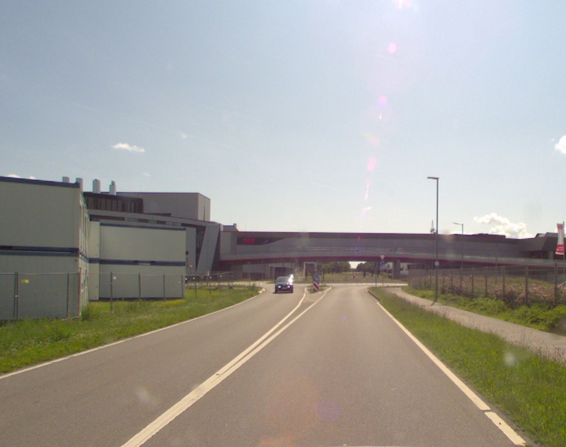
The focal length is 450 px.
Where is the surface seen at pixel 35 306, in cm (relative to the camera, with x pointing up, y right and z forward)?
(-334, -958, 1945)

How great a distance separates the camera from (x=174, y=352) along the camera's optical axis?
9.57 meters

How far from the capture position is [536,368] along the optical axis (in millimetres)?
5647

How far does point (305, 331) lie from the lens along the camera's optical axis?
12.3 m

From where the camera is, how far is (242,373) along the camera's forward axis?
7.08 m

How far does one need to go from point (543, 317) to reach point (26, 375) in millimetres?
12218

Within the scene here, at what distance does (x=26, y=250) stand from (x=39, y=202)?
1.94m

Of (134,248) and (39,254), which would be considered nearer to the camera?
(39,254)

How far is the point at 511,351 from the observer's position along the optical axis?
278 inches

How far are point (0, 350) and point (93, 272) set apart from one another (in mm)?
24460

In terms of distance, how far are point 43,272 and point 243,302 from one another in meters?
10.9

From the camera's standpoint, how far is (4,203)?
1954 centimetres

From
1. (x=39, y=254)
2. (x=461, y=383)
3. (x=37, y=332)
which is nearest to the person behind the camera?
(x=461, y=383)

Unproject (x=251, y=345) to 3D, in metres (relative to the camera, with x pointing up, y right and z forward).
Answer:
(-2.67, -0.63, 10.01)

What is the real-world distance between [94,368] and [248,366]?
2600 millimetres

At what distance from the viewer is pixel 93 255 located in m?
32.8

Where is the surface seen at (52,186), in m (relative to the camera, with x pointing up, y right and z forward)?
(1.35, -8.96, 20.08)

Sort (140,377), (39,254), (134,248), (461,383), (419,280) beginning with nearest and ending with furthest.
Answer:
1. (461,383)
2. (140,377)
3. (39,254)
4. (134,248)
5. (419,280)

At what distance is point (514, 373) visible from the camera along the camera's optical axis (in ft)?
18.9

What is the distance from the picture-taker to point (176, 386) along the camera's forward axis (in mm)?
6455

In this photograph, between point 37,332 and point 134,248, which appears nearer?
point 37,332

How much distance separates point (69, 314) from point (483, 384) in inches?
561

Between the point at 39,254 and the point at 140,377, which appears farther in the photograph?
the point at 39,254
